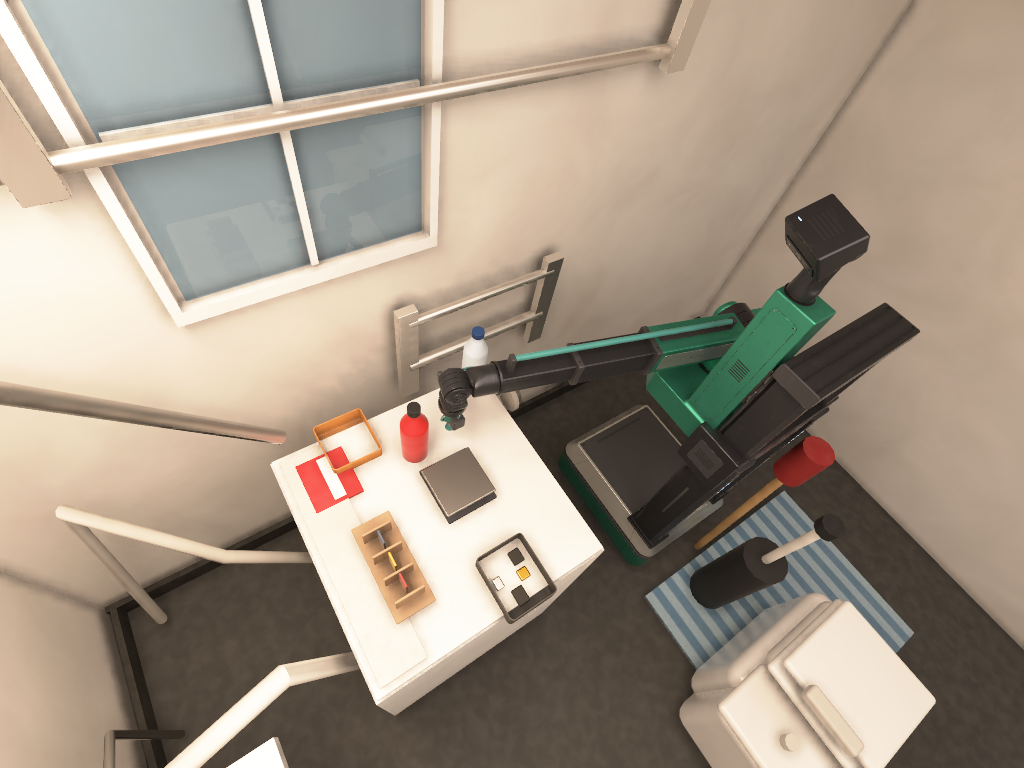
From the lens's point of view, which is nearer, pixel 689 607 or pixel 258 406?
pixel 258 406

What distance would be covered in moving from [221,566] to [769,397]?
1.96 metres

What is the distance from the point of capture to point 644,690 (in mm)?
1920

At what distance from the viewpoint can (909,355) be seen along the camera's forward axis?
2.13 m

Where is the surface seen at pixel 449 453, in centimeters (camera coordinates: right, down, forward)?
(-16.7, 18.6, 138.9)

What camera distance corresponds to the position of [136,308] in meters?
1.00

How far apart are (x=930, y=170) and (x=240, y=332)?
2.28 m

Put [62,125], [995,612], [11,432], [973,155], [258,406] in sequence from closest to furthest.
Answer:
[62,125] < [11,432] < [258,406] < [973,155] < [995,612]

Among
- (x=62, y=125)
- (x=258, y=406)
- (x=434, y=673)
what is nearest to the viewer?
(x=62, y=125)

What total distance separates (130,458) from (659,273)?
1.95m

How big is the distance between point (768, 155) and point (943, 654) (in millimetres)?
2149

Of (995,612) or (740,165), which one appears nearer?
(740,165)

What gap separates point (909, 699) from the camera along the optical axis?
154.8cm

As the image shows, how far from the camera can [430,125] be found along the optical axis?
102.7cm

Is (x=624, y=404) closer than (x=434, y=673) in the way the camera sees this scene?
No

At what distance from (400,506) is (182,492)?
73.2 cm

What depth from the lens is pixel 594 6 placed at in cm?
105.8

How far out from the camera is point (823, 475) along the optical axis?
255.5 cm

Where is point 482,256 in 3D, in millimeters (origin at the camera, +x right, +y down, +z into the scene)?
(-83, -360, 1470)

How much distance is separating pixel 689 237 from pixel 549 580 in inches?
60.09

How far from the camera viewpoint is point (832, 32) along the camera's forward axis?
158.7cm

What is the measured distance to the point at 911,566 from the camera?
7.713ft

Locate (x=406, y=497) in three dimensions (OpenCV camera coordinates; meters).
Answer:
(-0.265, 0.285, 1.306)
